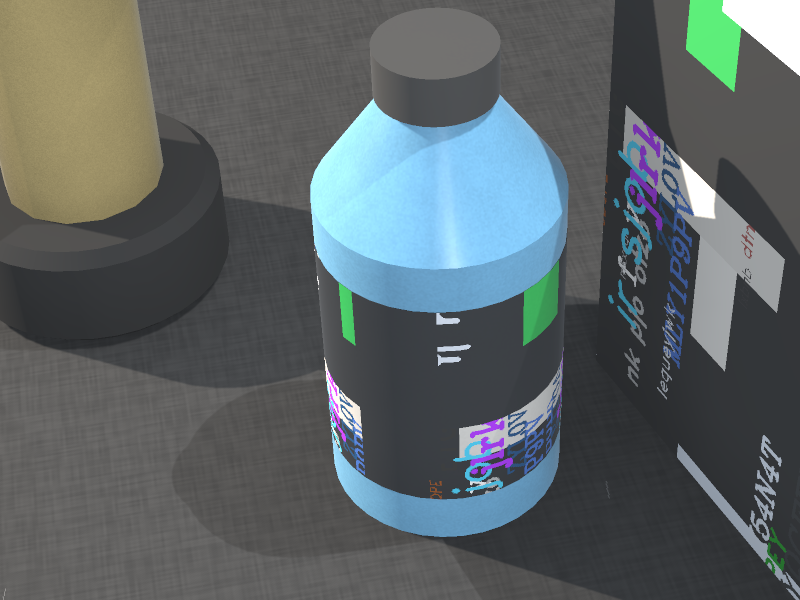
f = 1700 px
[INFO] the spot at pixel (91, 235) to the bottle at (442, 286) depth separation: 10.5 cm
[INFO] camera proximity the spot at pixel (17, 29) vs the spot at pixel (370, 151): the spot at pixel (370, 151)
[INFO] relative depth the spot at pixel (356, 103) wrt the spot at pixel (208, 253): 8.5 cm
